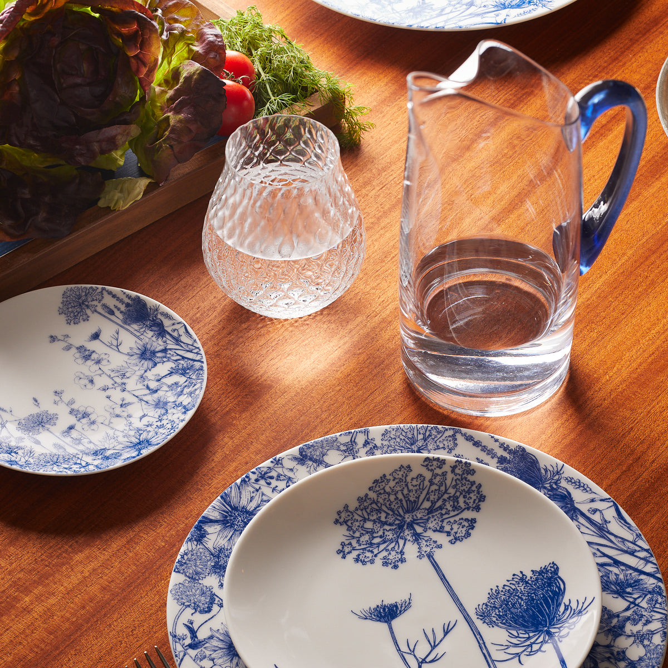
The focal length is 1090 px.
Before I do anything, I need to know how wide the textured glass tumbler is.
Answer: 9.5 cm
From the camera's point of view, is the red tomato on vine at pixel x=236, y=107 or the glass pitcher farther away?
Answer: the red tomato on vine
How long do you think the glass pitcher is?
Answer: 19.7 cm
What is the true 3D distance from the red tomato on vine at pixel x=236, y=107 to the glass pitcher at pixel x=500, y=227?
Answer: 26.1 cm
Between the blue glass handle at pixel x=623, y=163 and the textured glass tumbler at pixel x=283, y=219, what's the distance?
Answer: 19.8 cm
